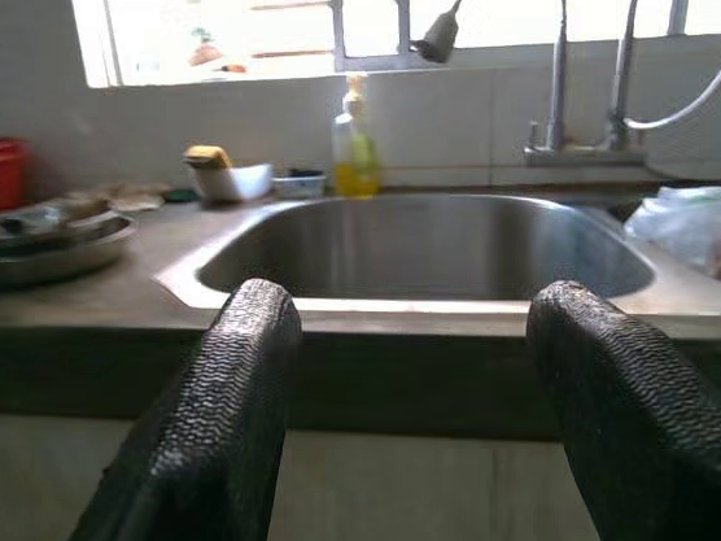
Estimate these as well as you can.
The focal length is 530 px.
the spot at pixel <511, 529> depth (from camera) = 16.7 in
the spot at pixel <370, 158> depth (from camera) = 32.7 in
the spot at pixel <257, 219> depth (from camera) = 28.4 in
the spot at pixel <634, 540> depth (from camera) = 2.7 in
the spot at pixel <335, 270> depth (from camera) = 33.5 in
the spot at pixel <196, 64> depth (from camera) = 43.1 in
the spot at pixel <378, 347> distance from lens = 14.2 in
